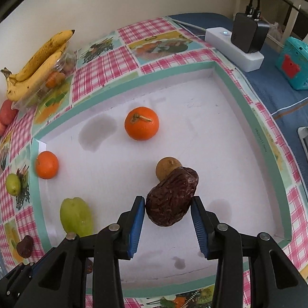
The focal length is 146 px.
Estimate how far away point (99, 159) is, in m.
0.162
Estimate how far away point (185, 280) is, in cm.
12.1
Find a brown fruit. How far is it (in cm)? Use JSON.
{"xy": [167, 168], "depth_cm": 13.0}
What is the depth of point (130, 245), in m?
0.067
